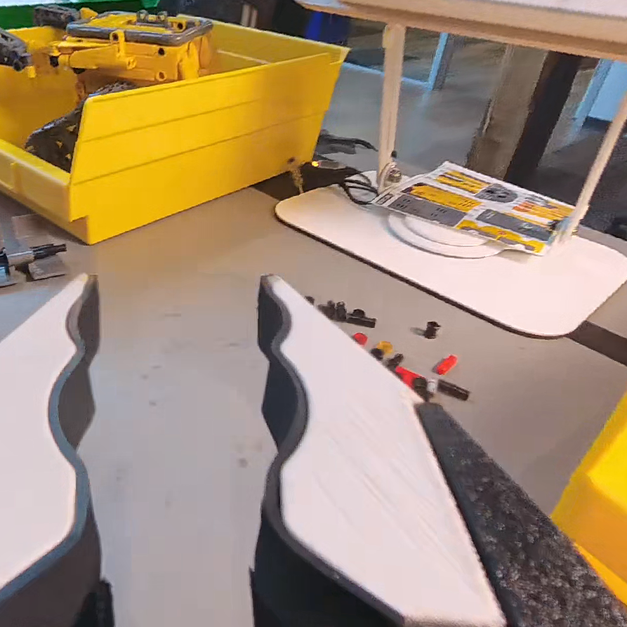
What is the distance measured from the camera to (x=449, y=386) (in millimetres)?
309

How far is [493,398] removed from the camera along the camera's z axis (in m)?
0.32

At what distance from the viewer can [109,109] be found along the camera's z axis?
0.33 metres

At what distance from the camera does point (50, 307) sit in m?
0.11

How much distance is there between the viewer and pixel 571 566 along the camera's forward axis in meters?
0.08

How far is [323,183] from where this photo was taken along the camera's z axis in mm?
521

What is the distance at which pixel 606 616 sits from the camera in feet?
0.23

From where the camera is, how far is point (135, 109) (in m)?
0.34
